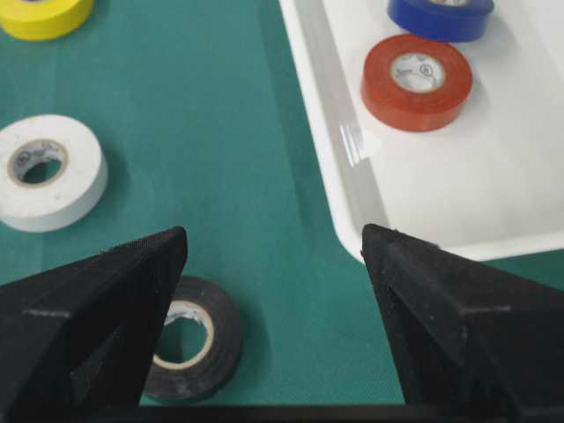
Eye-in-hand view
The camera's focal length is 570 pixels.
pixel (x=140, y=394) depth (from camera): 0.130 metres
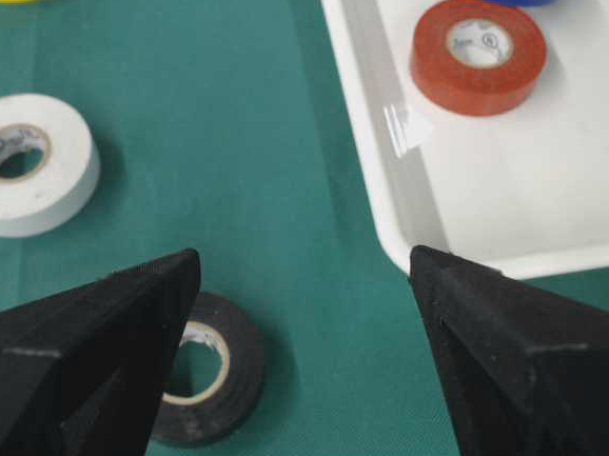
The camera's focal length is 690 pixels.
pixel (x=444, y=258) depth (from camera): 0.137 metres
